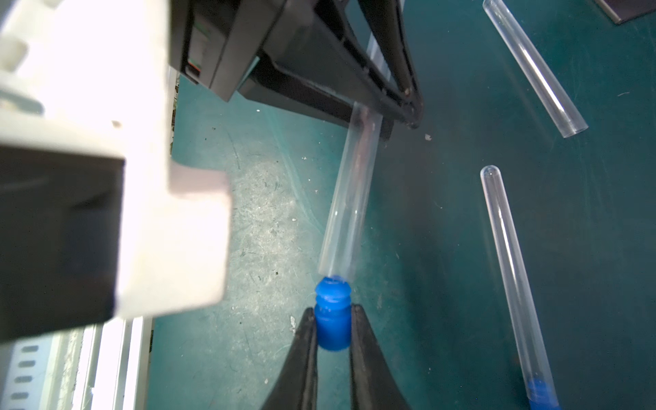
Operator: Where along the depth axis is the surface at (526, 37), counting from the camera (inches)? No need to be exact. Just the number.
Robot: 9
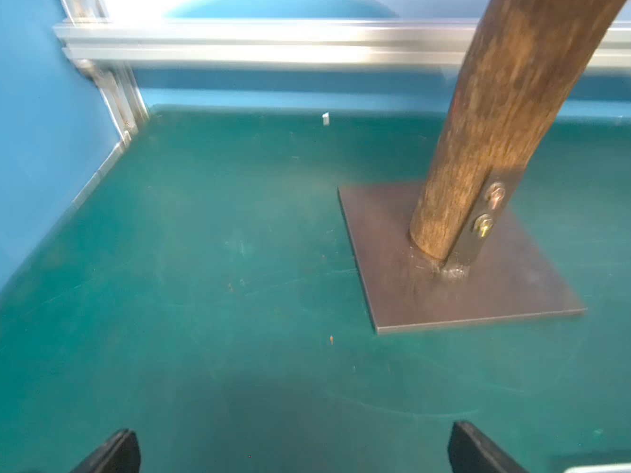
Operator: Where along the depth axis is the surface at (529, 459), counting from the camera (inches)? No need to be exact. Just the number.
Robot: 6
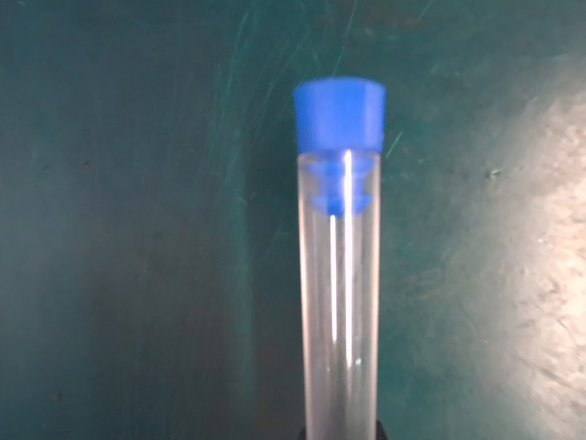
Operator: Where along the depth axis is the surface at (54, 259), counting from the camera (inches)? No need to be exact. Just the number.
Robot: 5
